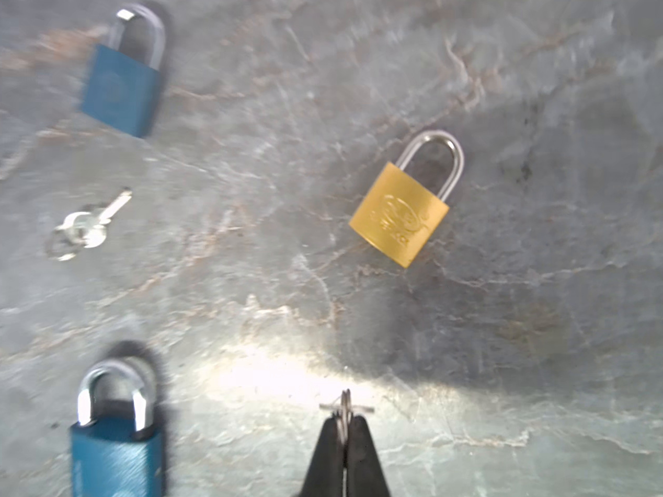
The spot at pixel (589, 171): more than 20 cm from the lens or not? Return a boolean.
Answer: false
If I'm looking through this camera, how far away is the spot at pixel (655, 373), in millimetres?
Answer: Seen from the camera, the spot at pixel (655, 373) lies at a depth of 116 mm.
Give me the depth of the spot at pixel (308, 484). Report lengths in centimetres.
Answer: Looking through the camera, the spot at pixel (308, 484) is about 7.1 cm away.
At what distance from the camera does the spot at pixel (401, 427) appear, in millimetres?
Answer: From the lens, the spot at pixel (401, 427) is about 135 mm away.
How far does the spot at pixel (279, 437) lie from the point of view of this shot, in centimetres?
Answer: In this image, the depth of the spot at pixel (279, 437) is roughly 14.5 cm.
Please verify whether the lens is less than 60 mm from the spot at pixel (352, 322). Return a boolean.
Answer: false
